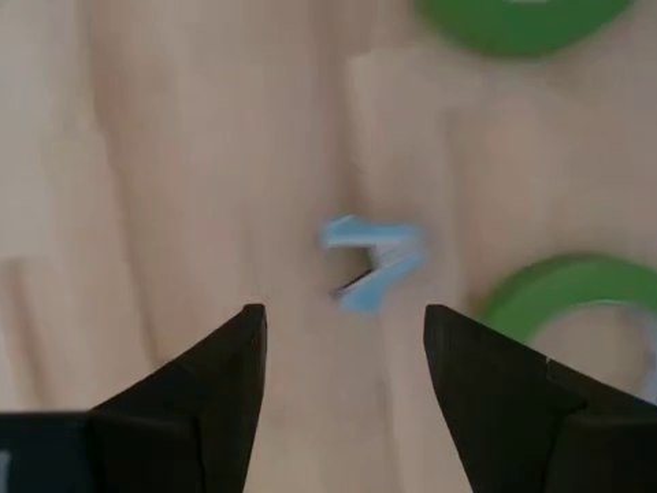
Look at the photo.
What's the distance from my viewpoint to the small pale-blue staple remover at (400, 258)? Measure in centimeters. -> 23
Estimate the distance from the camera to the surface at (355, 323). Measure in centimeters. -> 25
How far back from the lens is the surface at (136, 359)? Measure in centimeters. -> 26
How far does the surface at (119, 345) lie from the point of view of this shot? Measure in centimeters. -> 26
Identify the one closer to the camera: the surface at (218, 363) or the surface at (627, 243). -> surface at (218, 363)
